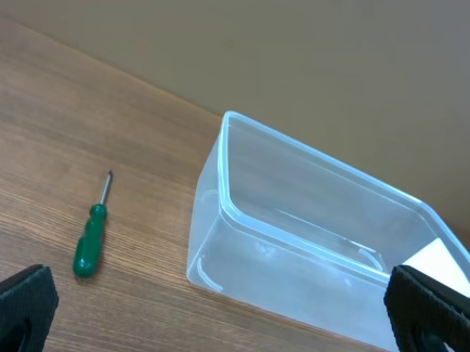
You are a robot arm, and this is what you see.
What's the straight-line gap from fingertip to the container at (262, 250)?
16.8 cm

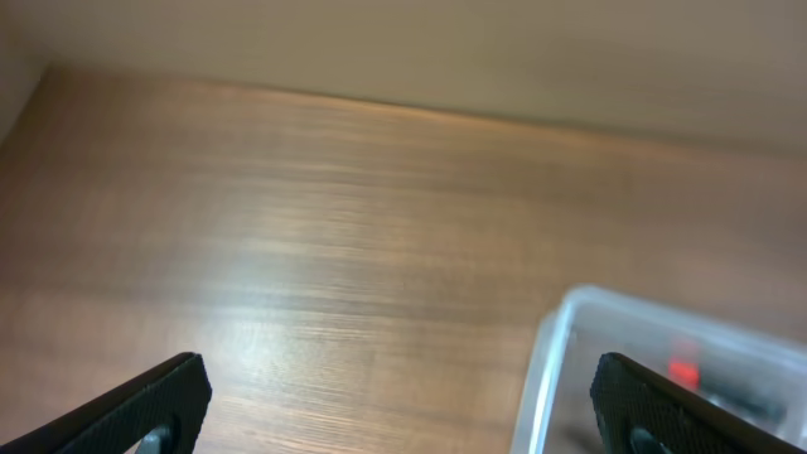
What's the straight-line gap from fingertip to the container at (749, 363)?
43.8 cm

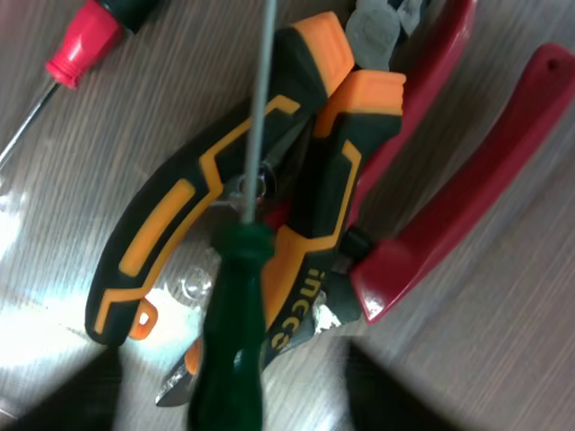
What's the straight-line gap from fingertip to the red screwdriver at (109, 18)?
9.6 cm

